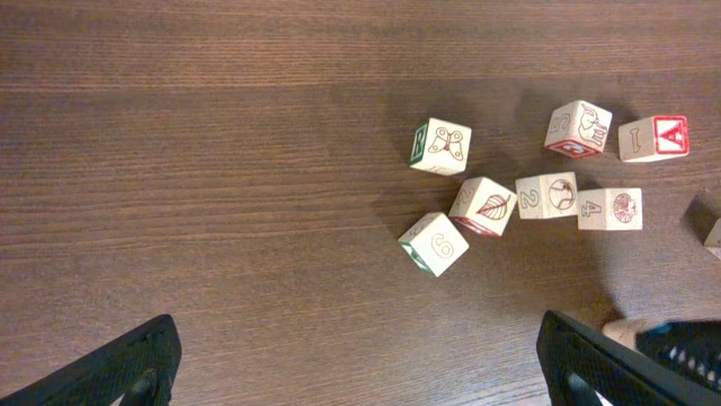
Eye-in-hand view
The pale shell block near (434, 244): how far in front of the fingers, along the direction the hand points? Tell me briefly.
Approx. 132mm.
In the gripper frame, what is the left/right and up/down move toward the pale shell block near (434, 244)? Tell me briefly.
The gripper should go 48mm right and 56mm down.
